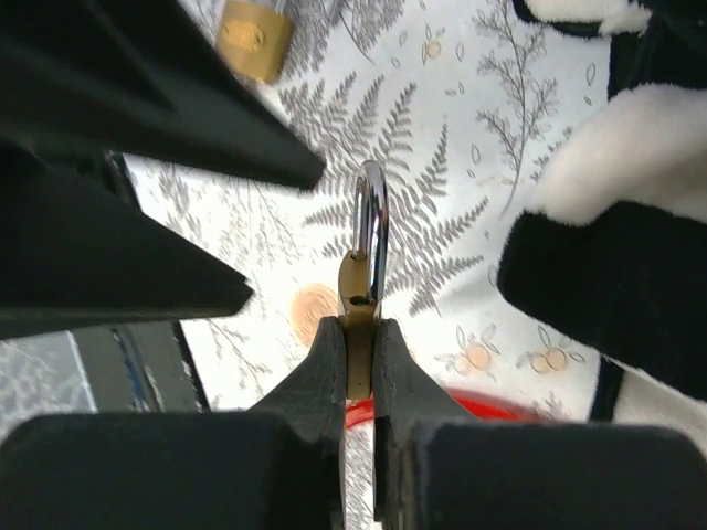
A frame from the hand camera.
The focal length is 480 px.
1. How much distance separates the camera from the spare padlock near [249, 39]?
27.9 centimeters
2. In the actual world, the spare padlock near [249, 39] is how far from the spot at [620, 315]?
24.3 centimeters
3. what depth is the spot at [137, 315] at
12.6 centimeters
